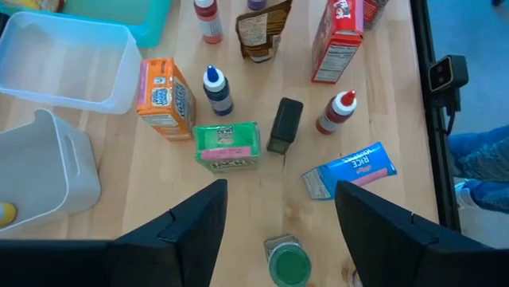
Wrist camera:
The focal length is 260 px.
Give the fingertip-relative position of the green-lidded jar located at (289, 260), gripper frame. In metres, please. No need to be exact.
Right by 0.02 m, down by 0.15 m, forward by 0.11 m
What's the straight-line gap from fingertip to the green packet, in metres? No need to be exact.
0.17 m
What is the projected distance from the fingertips to the white bin located at (48, 171) along the approach direction, in metres? No need to be exact.
0.26 m
